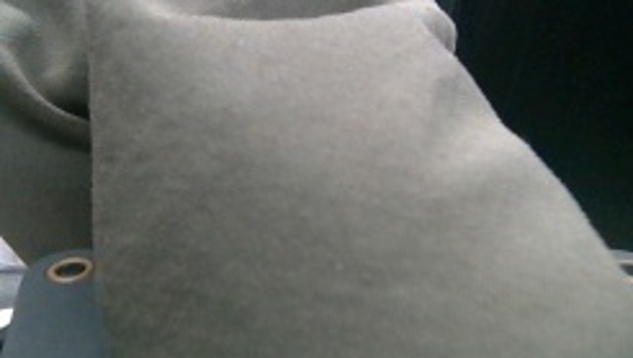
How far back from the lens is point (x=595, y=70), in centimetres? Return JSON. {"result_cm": 130.8}
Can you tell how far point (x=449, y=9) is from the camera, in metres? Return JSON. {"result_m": 1.507}
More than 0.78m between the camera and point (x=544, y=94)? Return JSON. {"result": true}
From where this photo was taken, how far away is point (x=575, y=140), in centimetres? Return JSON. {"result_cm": 135.7}
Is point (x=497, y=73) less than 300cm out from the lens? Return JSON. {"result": true}
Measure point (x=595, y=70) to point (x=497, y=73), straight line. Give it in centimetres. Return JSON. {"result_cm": 25.5}
